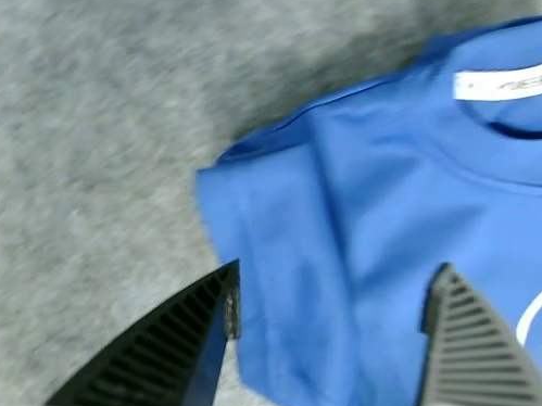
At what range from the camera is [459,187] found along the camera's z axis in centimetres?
20.0

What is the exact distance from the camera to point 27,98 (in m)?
0.185

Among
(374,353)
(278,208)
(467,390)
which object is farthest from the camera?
(374,353)

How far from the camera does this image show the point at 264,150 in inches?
7.22

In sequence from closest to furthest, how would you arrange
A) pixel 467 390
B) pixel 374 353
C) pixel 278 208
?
pixel 467 390
pixel 278 208
pixel 374 353

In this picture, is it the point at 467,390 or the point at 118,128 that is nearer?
the point at 467,390

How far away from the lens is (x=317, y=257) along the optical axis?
18.6 cm

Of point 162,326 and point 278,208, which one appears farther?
point 278,208

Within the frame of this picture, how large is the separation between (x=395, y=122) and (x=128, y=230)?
0.375 feet

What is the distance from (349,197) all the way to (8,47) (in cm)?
14.0

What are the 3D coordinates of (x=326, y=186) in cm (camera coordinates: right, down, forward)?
(2.1, -0.6, 18.9)

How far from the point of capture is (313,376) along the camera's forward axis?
7.45 inches

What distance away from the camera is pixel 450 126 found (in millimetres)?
190

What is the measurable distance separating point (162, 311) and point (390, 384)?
14.1cm

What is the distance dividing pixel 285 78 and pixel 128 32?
0.205 feet

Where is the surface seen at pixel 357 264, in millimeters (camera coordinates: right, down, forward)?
(35, 25, 199)

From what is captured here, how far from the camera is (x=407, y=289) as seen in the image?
20.4 cm

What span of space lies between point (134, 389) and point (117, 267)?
0.122 meters

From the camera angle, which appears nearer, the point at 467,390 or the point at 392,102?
the point at 467,390

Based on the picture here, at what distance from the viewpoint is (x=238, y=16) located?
7.51 inches

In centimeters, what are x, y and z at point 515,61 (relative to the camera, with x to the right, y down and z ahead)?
(8.7, -5.0, 17.7)

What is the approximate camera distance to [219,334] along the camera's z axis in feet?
0.376

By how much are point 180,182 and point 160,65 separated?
4.6 centimetres
